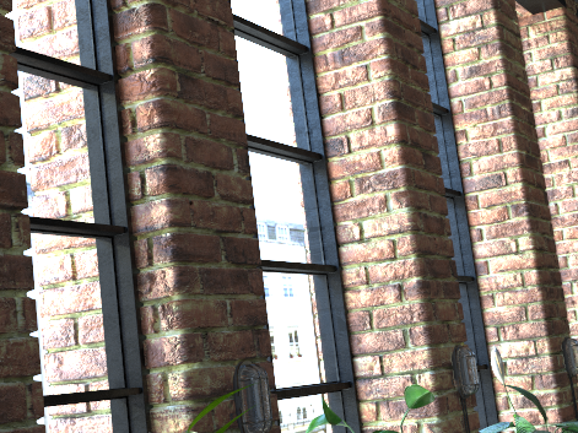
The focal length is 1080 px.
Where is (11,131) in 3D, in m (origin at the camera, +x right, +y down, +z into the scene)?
(-0.45, -0.14, 1.71)

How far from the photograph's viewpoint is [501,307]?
14.0 feet

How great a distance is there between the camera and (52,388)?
1.89 metres

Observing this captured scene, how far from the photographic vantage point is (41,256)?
1.92 m

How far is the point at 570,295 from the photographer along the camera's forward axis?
5346mm

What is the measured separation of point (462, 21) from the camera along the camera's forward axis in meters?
4.41

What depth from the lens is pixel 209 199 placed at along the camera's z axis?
86.7 inches

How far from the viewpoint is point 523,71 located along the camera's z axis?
4534mm

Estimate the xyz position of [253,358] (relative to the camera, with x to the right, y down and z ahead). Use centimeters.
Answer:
(-7, 29, 225)

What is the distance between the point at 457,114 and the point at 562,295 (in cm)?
84

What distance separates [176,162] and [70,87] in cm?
25

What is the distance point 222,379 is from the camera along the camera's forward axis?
2.11m

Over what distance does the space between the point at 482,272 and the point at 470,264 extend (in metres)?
0.06

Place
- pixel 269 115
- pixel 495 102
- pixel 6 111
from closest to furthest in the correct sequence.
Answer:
pixel 6 111 → pixel 269 115 → pixel 495 102

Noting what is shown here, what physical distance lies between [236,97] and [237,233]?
1.01ft

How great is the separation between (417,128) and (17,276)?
191cm

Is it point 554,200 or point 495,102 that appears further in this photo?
point 554,200

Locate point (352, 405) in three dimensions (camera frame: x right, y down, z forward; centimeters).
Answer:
(19, 55, 317)

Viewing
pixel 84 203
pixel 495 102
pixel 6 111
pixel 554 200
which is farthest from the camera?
pixel 554 200

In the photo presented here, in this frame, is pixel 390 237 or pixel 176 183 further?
pixel 390 237

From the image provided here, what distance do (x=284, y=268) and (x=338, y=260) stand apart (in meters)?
0.32

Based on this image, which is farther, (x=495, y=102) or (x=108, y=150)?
(x=495, y=102)

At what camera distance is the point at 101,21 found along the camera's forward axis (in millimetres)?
2169
